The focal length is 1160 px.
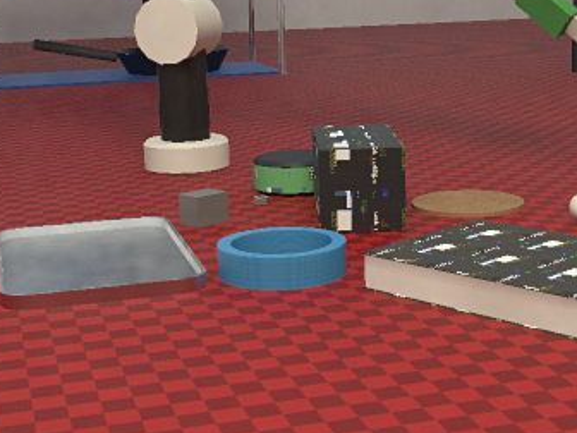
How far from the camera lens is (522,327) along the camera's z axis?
72.3cm

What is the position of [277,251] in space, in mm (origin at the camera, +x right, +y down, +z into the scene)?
(-9, 28, 908)

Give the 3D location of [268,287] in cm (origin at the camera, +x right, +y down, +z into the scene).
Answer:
(-1.4, 5.1, 82.6)

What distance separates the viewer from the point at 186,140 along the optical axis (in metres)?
1.293

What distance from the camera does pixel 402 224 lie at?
98.8 centimetres

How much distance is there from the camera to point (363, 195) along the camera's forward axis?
982mm

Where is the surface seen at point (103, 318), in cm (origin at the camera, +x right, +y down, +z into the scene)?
(-12.3, 6.8, 77.6)

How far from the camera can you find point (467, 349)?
2.250 ft

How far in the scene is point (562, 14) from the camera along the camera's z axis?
44.69 inches

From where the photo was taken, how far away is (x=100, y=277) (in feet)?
2.845

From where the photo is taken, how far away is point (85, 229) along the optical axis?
1.020 meters

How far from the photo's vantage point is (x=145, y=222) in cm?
103.1
